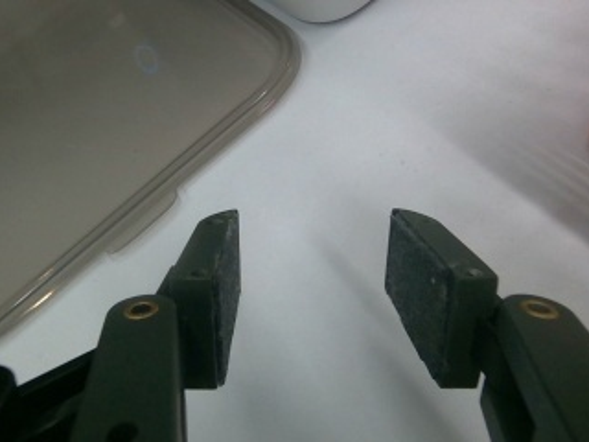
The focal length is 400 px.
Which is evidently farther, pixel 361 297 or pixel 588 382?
pixel 361 297

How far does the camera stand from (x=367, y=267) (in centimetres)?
15.1

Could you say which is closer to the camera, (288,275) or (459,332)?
(459,332)

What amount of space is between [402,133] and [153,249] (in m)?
0.12

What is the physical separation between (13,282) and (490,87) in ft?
0.77

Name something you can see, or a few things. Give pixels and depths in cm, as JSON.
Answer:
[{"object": "lid", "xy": [57, 137], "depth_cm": 22.4}]

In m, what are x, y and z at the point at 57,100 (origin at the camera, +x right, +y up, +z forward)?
(-0.144, 0.074, 0.238)

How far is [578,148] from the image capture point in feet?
0.49

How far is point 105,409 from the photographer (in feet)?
0.16

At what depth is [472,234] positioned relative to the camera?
0.15 metres

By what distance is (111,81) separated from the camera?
0.759 ft

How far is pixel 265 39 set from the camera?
21.1 cm

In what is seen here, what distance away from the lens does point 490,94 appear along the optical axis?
0.17 metres

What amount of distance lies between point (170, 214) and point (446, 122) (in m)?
0.13

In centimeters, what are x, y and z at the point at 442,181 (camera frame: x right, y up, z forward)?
(5.7, 1.5, 15.7)

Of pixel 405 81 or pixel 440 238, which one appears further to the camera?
pixel 405 81

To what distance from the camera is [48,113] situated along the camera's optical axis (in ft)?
0.77
